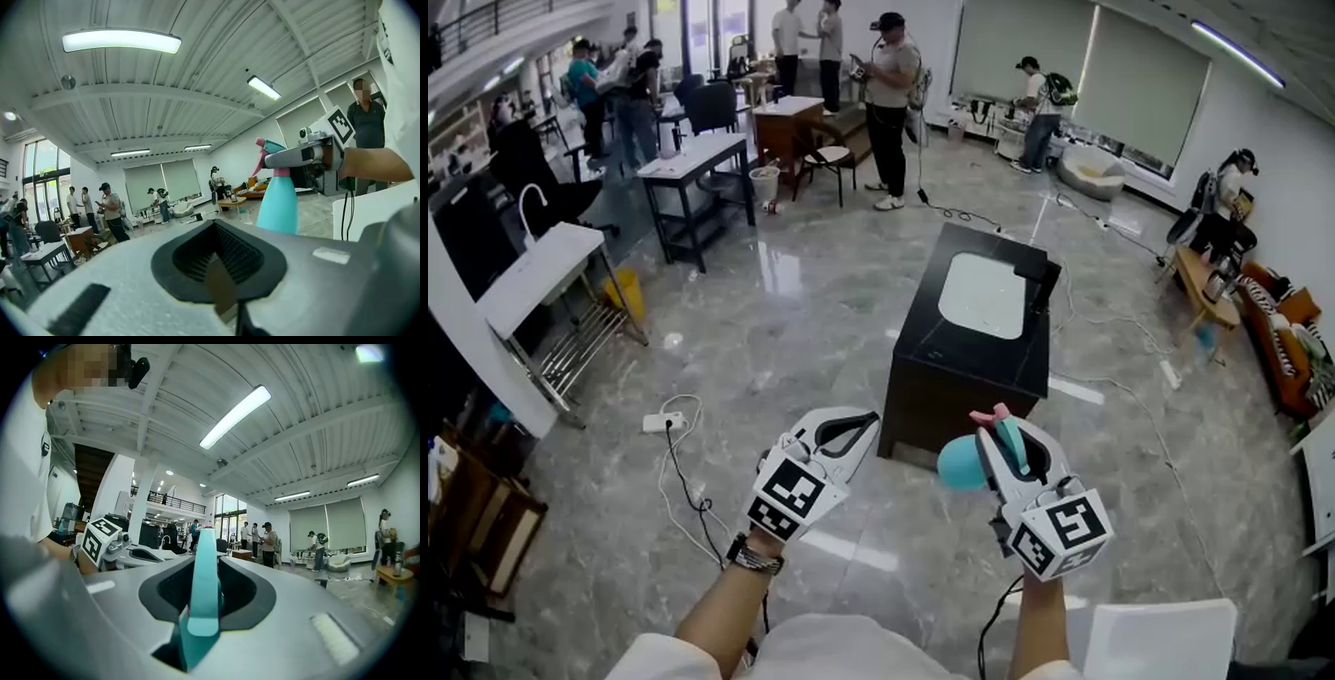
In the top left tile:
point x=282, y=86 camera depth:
2.2 meters
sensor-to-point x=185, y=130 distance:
3.6 meters
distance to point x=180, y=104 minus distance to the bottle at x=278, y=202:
2.1 meters
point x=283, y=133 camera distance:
3.4 meters
